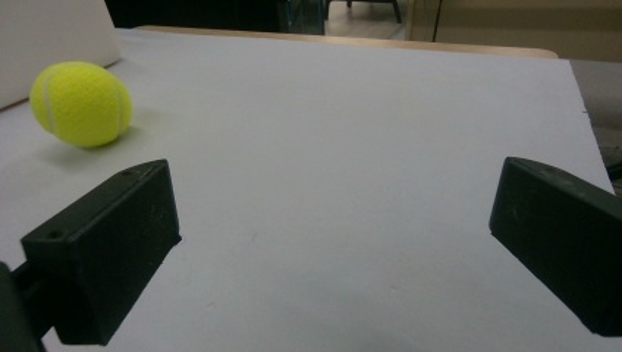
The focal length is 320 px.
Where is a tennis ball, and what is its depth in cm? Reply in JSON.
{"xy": [79, 103], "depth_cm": 23.2}
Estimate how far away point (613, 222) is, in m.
0.060
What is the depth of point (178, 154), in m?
0.248
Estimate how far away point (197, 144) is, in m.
0.258
